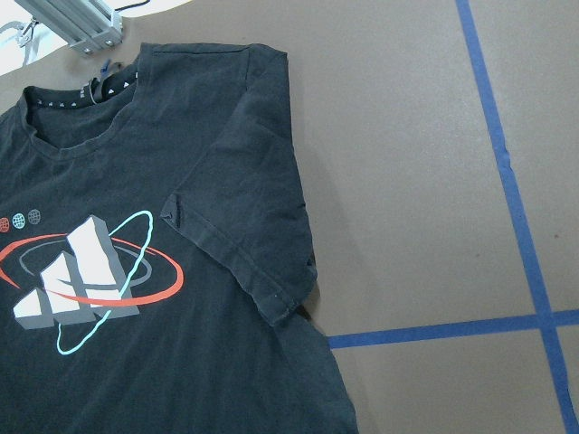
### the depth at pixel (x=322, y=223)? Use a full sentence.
Relative to the camera, pixel (x=322, y=223) sits at a depth of 36.5 cm.

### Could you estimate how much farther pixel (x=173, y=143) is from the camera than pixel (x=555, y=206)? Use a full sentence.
Pixel (x=173, y=143) is farther from the camera than pixel (x=555, y=206) by 13.2 cm.

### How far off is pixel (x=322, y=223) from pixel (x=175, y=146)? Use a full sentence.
distance from pixel (x=175, y=146) to pixel (x=322, y=223) is roughly 18.4 cm

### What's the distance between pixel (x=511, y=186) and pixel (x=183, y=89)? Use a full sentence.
Measured in 3D, the distance from pixel (x=511, y=186) to pixel (x=183, y=89) is 33.5 cm.

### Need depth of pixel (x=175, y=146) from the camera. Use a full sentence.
The distance between the lens and pixel (x=175, y=146) is 43.8 cm.

